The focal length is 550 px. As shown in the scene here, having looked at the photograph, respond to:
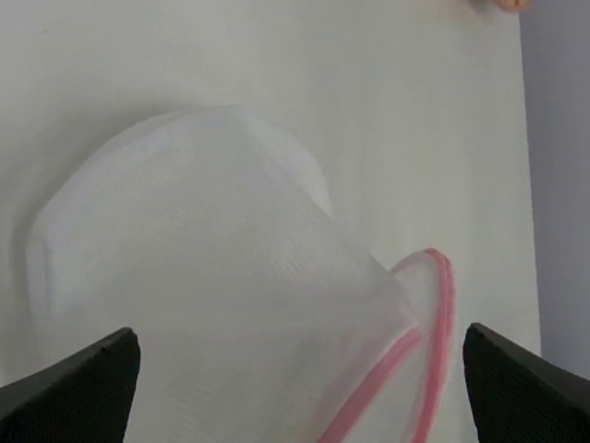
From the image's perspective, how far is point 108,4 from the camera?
245 mm

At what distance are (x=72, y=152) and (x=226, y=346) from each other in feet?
0.327

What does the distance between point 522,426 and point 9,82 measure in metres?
0.202

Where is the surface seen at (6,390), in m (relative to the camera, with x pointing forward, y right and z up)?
(0.100, -0.054, -0.031)

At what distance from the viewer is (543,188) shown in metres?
0.799

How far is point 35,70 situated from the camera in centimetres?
21.4

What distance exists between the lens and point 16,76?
20.8cm

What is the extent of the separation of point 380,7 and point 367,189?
0.155 meters

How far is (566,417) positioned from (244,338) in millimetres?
158

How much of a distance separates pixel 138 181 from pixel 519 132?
62.9 centimetres

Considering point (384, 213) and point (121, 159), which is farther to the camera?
point (384, 213)

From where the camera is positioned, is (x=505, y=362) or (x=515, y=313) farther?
(x=515, y=313)

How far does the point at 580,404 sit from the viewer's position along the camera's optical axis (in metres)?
0.088

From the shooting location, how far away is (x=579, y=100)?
2.563ft

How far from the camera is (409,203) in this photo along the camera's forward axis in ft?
1.489

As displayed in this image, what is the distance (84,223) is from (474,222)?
0.442 m

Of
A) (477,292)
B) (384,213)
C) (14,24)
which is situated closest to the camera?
(14,24)

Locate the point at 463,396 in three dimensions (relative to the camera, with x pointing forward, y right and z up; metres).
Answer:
(0.503, 0.159, -0.164)

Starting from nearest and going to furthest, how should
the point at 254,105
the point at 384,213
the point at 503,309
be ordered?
the point at 254,105, the point at 384,213, the point at 503,309

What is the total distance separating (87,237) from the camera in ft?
0.705

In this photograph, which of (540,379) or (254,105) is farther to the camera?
(254,105)

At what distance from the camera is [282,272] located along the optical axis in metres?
0.240

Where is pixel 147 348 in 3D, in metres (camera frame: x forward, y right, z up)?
(0.223, -0.060, -0.052)
